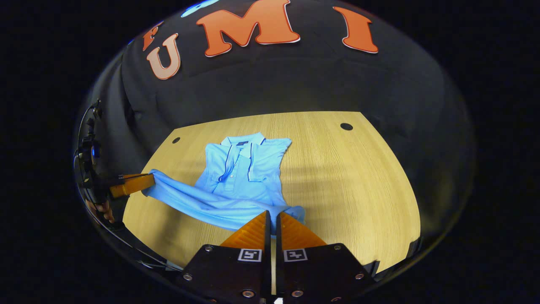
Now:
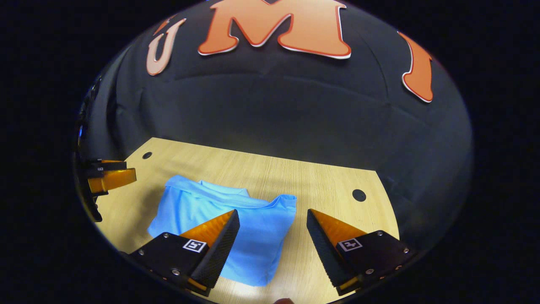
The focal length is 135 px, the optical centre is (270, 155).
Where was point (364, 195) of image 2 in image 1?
[351, 126]
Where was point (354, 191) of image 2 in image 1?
[342, 124]
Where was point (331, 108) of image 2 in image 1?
[302, 71]
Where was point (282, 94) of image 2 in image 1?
[268, 70]
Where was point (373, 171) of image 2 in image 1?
[358, 112]
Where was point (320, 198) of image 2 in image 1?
[315, 131]
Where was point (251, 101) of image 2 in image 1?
[250, 79]
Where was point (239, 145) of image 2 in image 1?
[249, 112]
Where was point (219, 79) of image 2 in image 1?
[224, 70]
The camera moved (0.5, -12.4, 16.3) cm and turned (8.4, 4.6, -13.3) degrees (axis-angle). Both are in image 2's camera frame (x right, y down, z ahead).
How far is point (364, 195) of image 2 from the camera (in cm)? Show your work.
Same point in image 1: (351, 126)
Lens distortion: too large to triangulate
Depth by eye ≈ 32.0 cm
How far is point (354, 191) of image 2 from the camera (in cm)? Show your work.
Same point in image 1: (342, 124)
Lens distortion: too large to triangulate
Depth by eye ≈ 33.6 cm
